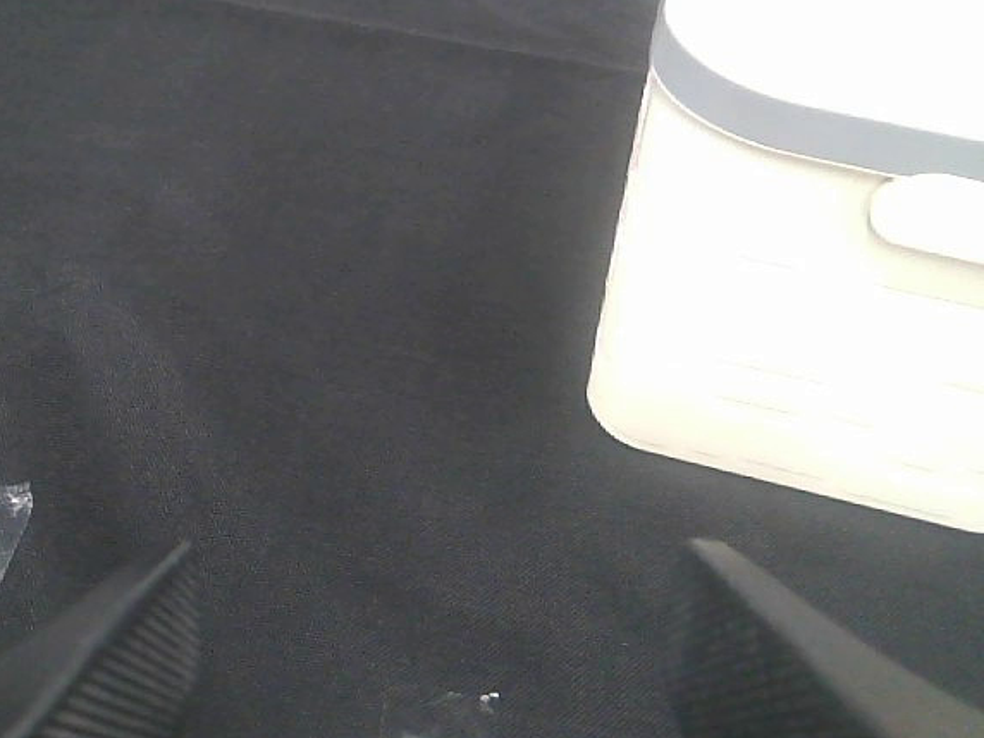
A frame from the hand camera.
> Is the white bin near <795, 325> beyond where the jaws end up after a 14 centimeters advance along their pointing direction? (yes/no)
yes
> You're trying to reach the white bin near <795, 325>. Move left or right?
right
